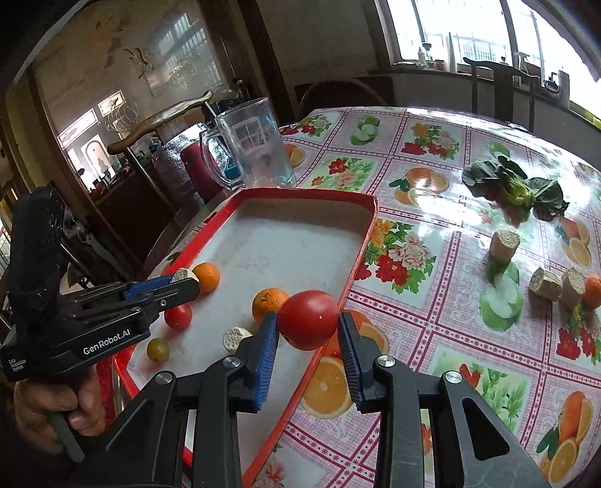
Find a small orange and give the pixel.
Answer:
(594,285)

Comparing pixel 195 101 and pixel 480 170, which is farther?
pixel 195 101

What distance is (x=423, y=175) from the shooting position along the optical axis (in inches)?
11.13

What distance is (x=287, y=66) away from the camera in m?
1.292

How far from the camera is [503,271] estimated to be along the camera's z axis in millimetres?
165

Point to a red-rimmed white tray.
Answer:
[357,253]

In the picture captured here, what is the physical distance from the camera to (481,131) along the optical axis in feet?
0.905

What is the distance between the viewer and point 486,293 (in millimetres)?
160

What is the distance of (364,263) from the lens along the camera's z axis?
0.220 m

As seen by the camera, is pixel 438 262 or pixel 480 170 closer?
pixel 438 262

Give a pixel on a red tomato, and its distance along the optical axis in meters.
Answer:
(308, 319), 0.108 meters

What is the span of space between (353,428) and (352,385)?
0.086 metres

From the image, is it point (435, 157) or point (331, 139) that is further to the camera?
point (331, 139)

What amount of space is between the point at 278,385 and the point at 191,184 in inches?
27.88

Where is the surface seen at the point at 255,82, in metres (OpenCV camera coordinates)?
(-0.344, -1.181, 1.197)

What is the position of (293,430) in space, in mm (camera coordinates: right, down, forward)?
(-10, 125, 133)

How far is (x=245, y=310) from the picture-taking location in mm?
216

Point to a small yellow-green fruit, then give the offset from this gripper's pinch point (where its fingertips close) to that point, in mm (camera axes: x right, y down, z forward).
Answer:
(158, 349), offset (-147, 54, 51)

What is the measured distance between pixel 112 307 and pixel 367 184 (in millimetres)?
319

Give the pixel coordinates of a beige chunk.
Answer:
(237,338)

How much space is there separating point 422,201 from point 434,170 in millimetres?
74

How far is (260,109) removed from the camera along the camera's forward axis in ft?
0.816
